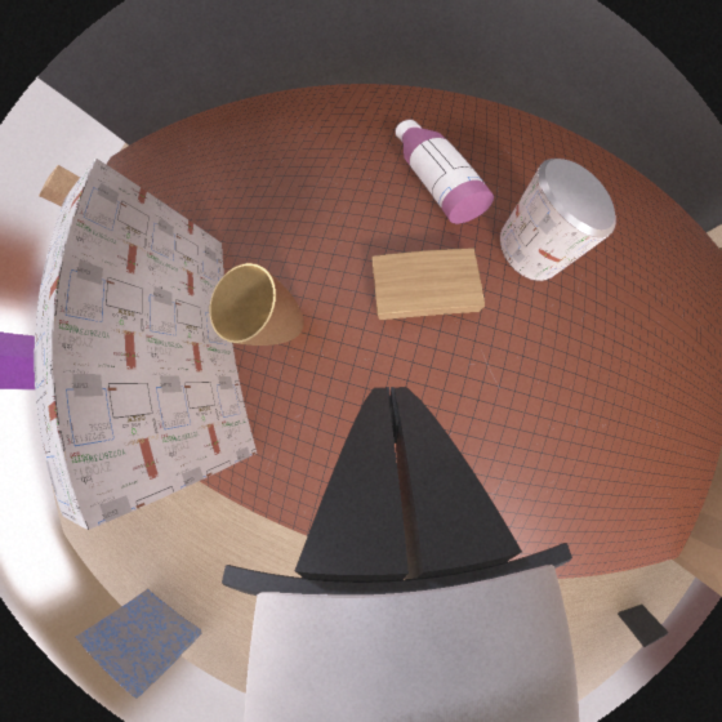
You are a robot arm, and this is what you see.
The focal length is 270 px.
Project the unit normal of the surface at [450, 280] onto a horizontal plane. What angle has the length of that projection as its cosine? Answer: About 90°
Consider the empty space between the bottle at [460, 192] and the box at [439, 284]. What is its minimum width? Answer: About 0.035m
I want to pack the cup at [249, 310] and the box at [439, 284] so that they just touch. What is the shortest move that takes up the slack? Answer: About 0.069m
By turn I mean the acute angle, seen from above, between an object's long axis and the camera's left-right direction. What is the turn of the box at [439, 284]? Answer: About 5°
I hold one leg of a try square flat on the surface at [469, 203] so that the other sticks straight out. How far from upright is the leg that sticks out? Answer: About 89°
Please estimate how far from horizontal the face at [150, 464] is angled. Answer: About 90°
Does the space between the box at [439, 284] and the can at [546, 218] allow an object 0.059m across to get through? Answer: No
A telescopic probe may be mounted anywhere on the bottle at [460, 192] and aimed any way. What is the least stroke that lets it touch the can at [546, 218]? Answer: About 0.023m
